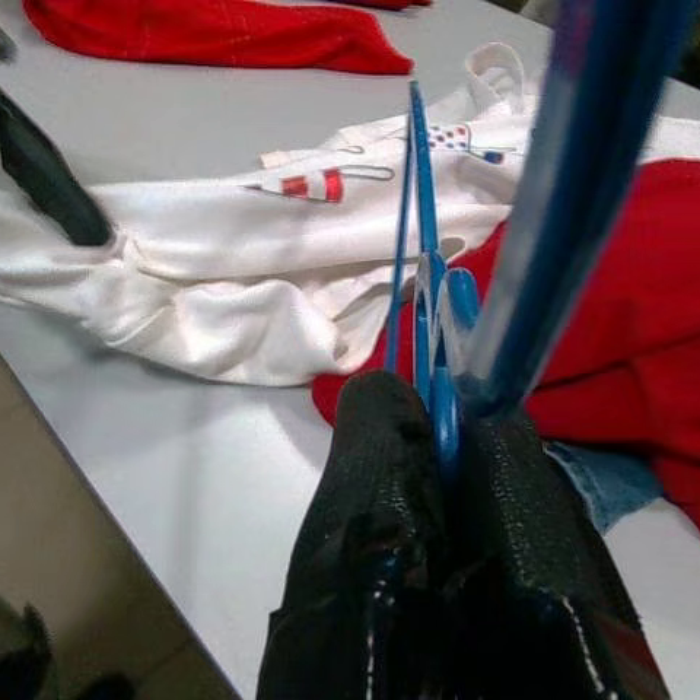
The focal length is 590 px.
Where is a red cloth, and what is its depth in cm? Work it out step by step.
Position in the image: (210, 32)
Opposite edges: (33, 22), (387, 41)
Size in pixels = √((387 - 33)² + (41 - 22)²) = 355 px
Physical size ≈ 30.7 cm
Distance from the camera = focal length × physical size / size in pixels = 590 × 30.7 / 355 = 51.0 cm
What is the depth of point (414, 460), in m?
0.069
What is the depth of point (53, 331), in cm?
28.7
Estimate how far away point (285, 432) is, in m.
0.266
